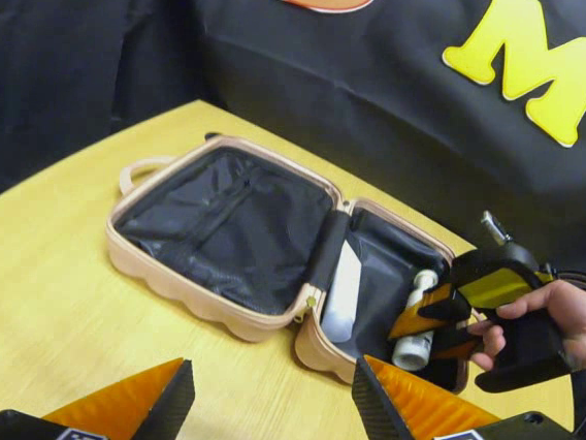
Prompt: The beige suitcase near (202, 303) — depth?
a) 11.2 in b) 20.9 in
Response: a)

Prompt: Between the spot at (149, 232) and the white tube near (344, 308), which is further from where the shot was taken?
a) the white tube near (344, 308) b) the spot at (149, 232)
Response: a)

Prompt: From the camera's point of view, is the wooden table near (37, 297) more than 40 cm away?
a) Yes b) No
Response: b)

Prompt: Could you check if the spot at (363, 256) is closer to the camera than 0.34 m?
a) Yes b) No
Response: b)

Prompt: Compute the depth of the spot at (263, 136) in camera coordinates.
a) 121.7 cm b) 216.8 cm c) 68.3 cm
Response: c)

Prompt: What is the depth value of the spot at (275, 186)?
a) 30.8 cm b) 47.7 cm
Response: b)

